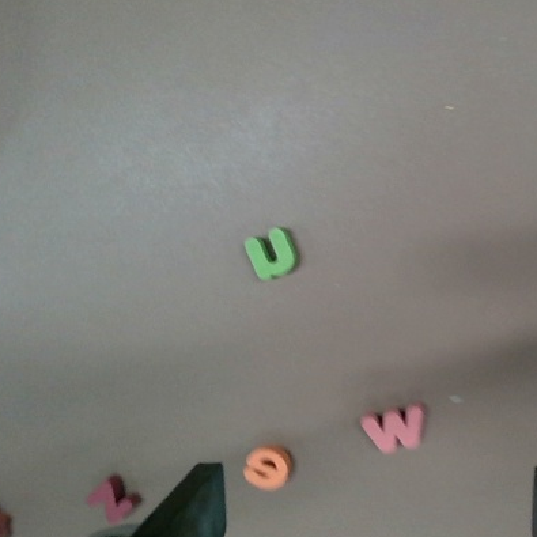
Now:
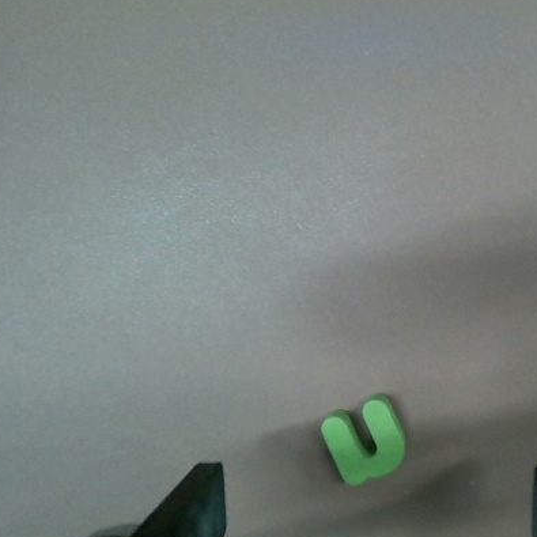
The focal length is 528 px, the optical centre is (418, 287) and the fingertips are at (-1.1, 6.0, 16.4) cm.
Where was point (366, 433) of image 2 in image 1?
[271, 248]
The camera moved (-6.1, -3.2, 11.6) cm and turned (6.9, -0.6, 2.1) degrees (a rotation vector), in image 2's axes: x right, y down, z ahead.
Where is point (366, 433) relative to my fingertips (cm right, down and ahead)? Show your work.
In image 1: (271, 248)
Lens distortion: small
Without the rotation = (271, 248) rotated by (-6.9, 0.6, -2.1) degrees = (277, 317)
Disparity in y = 317 - 433 = -116 px
Pixels from centre = 317 - 287 = 30 px
Depth = (focal length · move down - pixels from centre · move ahead) / disparity = (528 · (-3.2) - 30 · 11.6) / (-116) = (-1689.6 - 348) / (-116) = -2037.6 / (-116) = 17.6 cm
Right of the camera = (x - centre x) · depth / focal length = (366 - 418) · 17.6 / 528 = -1.7 cm
Down from the camera = (y - centre y) · depth / focal length = (433 - 287) · 17.6 / 528 = 4.9 cm
Offset = (right, down, depth) - fingertips = (-1.7, 4.9, 17.6) - (-1.1, 6.0, 16.4) = (-0.6, -1.1, 1.2) cm
Would the fingertips close on that exact spot? maybe
